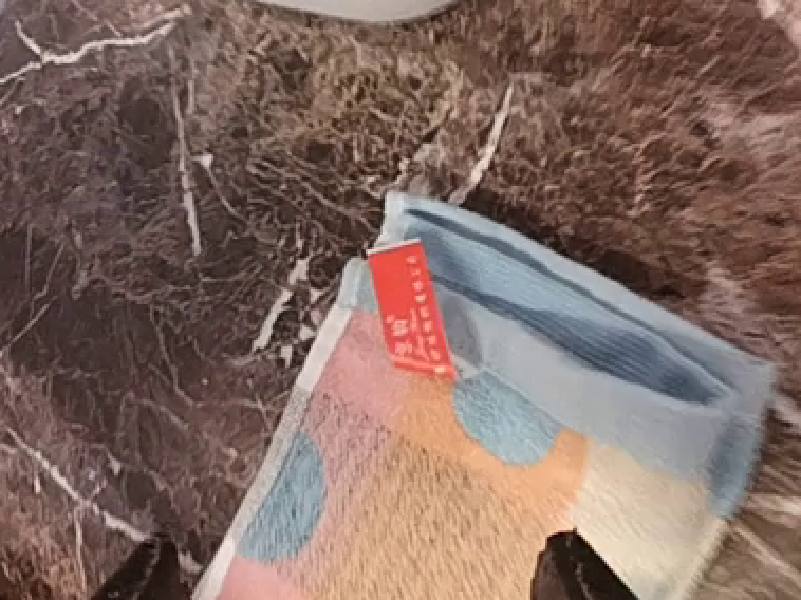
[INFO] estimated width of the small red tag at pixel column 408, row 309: 14 millimetres
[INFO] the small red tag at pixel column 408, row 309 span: 36 millimetres
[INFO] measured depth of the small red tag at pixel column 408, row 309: 189 millimetres
